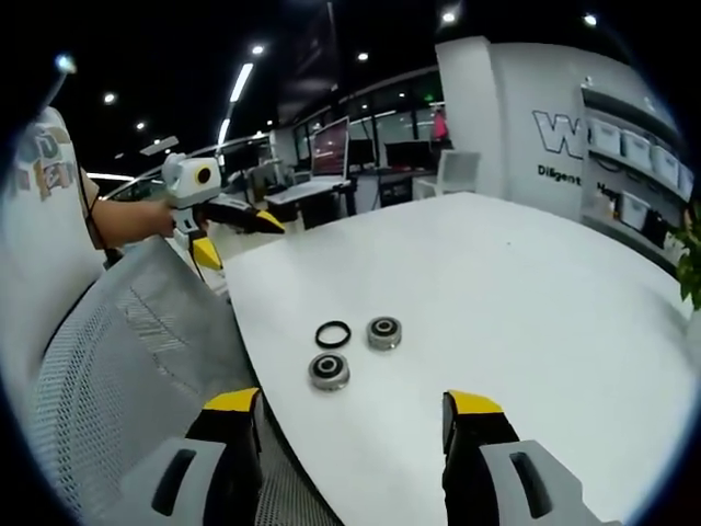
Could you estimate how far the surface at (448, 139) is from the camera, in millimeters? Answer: 1911
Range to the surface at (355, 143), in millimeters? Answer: 2345
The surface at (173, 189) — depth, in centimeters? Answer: 22.4
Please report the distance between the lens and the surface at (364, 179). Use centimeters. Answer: 200.8
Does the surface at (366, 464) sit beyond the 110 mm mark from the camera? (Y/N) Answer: Y.
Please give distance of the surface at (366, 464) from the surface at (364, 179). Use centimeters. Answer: 214.8
